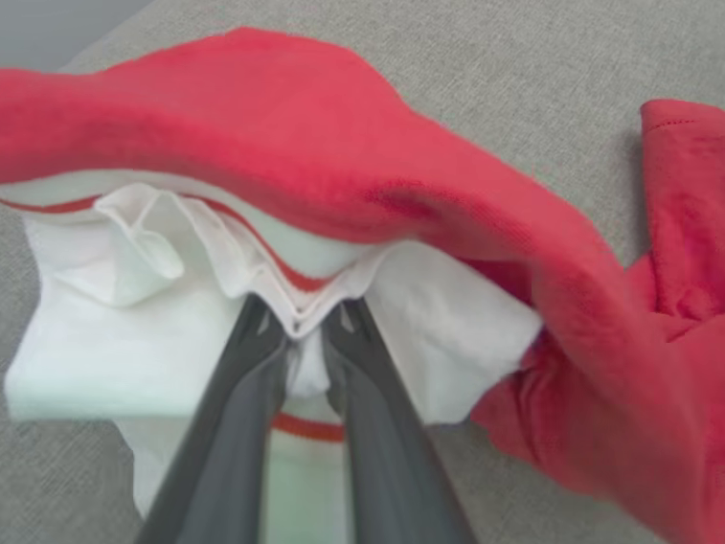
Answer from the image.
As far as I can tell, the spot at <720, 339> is 7.5 in from the camera.
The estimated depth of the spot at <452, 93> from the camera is 10.0 in.
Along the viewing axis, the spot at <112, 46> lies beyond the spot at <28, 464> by 3.9 in.
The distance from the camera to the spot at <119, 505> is 6.3 in.
